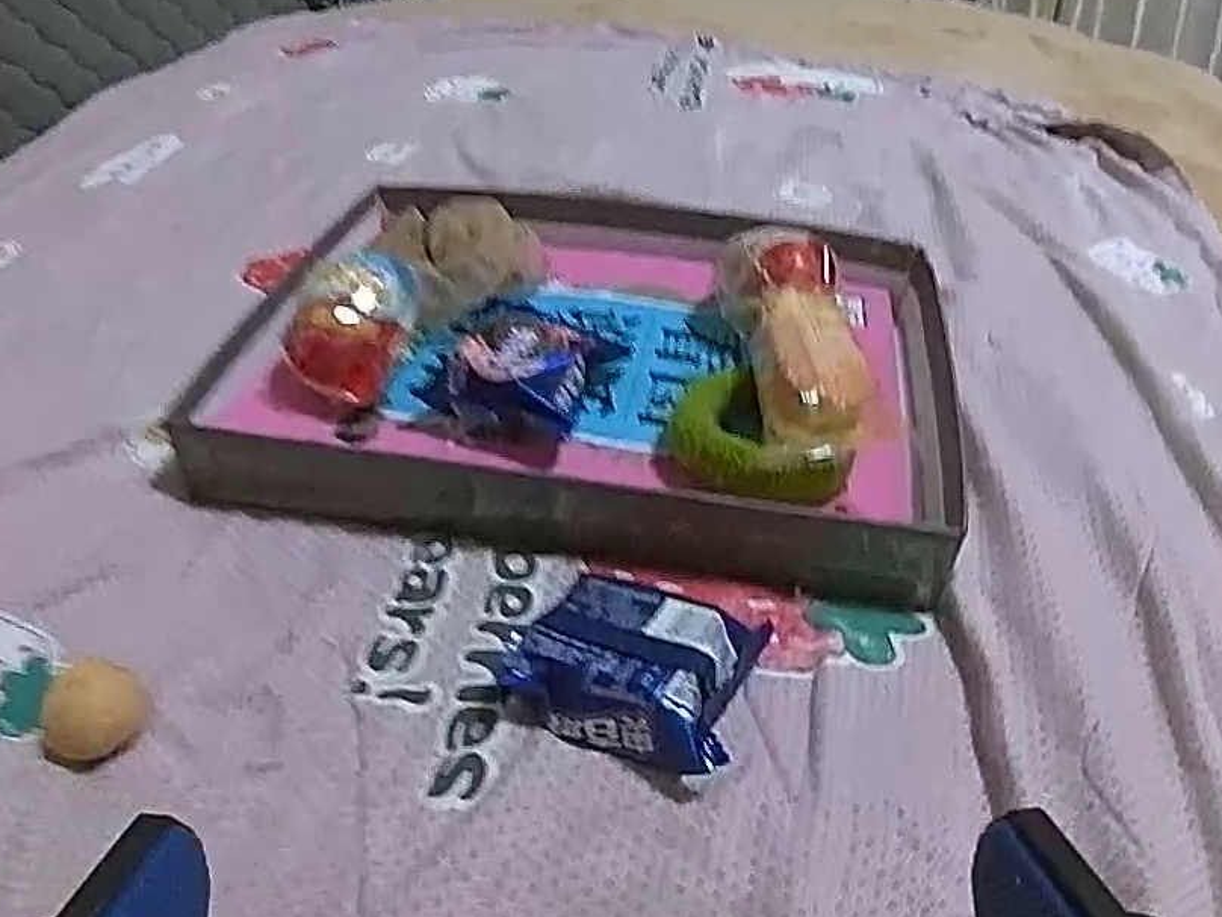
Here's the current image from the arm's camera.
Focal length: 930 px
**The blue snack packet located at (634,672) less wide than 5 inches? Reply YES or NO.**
YES

